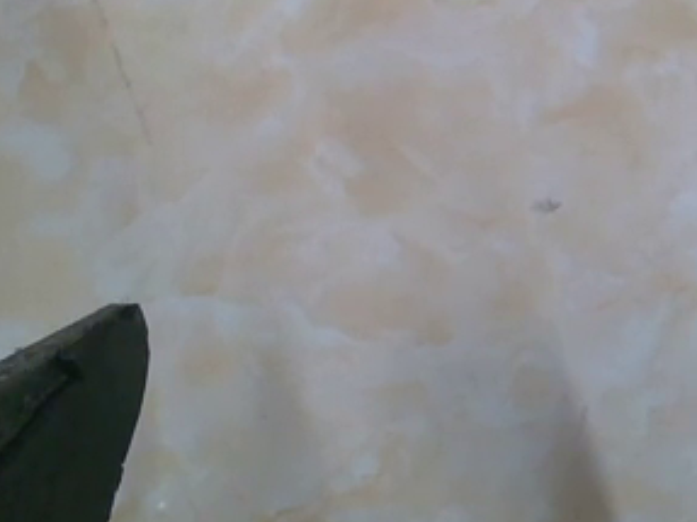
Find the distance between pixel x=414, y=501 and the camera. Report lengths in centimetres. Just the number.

20.3

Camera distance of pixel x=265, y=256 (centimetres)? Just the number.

23.4

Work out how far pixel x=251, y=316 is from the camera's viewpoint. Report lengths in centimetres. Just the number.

22.7

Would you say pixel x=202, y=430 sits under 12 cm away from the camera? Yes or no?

No.

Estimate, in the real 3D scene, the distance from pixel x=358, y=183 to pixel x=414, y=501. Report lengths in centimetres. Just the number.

8.1

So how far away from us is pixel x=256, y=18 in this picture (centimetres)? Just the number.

27.2

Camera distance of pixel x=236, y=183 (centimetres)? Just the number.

24.5

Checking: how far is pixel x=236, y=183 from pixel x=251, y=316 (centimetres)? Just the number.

3.8

